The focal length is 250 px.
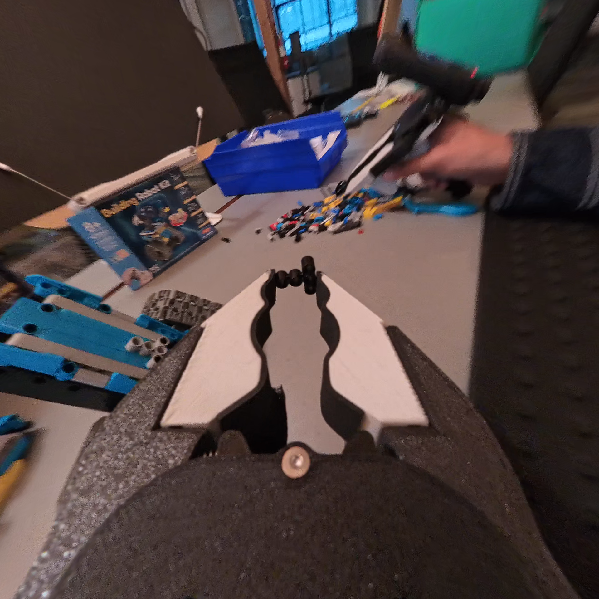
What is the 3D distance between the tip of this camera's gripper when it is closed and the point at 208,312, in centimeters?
12.2

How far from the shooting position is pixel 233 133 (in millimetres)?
1263

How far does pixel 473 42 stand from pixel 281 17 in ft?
19.731

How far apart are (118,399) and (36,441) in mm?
185

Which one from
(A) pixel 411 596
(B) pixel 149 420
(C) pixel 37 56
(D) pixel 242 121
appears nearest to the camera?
(A) pixel 411 596

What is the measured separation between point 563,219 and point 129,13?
65.9cm

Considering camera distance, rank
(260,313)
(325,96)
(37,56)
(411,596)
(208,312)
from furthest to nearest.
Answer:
(325,96) > (37,56) > (208,312) > (260,313) > (411,596)

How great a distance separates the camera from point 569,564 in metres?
0.108

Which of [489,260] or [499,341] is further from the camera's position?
[489,260]

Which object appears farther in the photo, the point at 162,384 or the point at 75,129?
the point at 75,129

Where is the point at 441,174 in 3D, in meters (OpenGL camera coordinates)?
(0.179, 0.157, -0.316)

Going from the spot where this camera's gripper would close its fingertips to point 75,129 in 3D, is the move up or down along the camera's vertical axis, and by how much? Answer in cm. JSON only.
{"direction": "up", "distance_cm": 22.2}

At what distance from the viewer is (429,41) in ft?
3.238

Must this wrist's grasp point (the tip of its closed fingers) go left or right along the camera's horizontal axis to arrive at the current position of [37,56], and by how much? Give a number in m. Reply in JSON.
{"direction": "left", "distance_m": 0.341}

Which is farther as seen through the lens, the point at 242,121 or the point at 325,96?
the point at 325,96

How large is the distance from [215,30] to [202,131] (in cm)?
562.7

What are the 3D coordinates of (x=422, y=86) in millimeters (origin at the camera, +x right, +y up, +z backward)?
(138, 239, -282)

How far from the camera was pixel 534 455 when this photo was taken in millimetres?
135

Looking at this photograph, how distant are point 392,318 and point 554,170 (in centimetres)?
22.4

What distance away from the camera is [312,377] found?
0.731ft

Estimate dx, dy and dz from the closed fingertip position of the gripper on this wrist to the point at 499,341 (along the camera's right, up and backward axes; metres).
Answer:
(0.148, -0.046, -0.034)

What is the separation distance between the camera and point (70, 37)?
34.7cm

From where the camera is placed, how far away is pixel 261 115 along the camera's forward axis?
137.6 cm

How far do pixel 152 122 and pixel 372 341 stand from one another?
0.511m

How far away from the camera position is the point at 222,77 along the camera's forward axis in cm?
122.1

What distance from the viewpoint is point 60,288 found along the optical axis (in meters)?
0.159

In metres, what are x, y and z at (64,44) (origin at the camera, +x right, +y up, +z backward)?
(-0.320, 0.348, -0.342)
